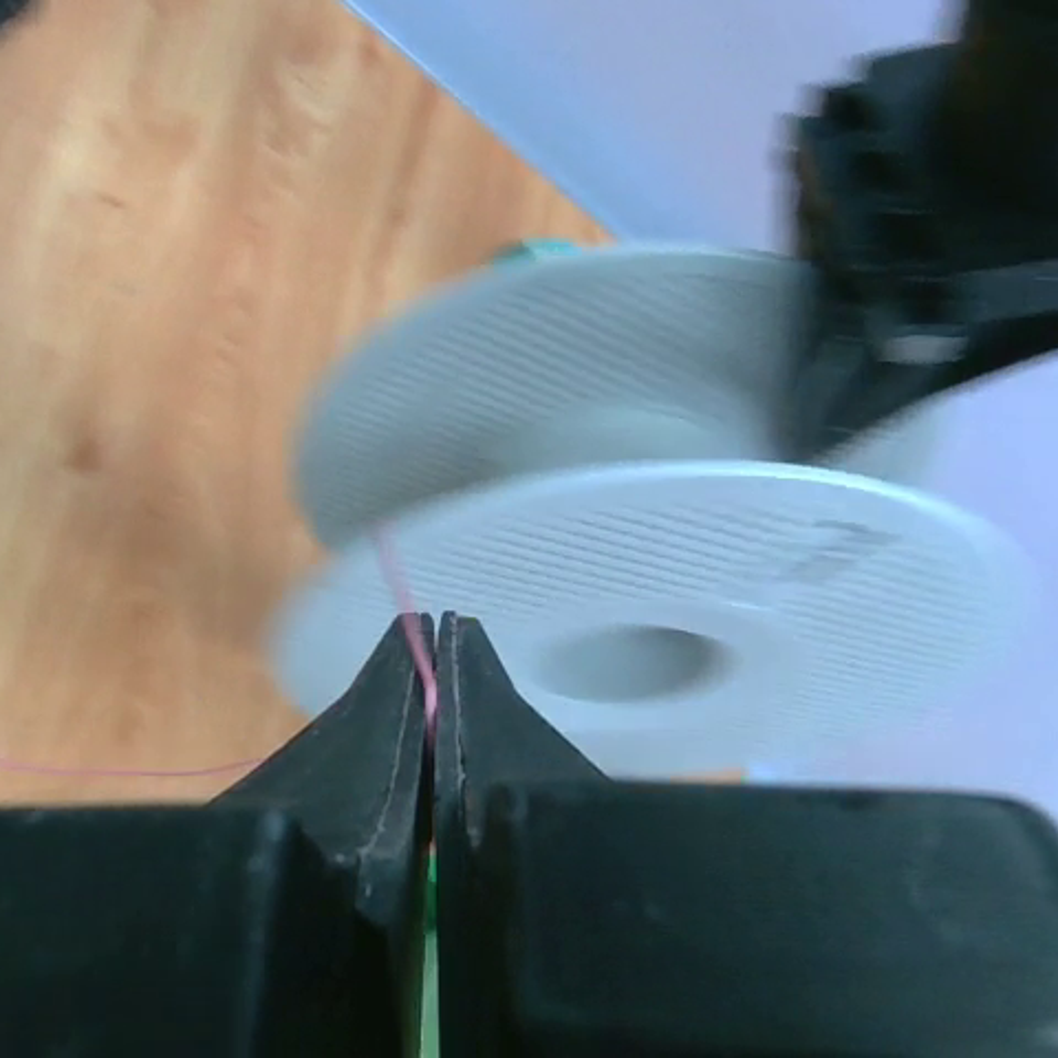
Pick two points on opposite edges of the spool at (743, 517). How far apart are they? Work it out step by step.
Real size ≈ 18.3 cm
Endpoints: (299, 490), (998, 533)
Size in the image = √((998 - 299)² + (533 - 490)²) = 700 px
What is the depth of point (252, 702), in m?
0.482
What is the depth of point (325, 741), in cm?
9.3
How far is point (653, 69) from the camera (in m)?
0.668
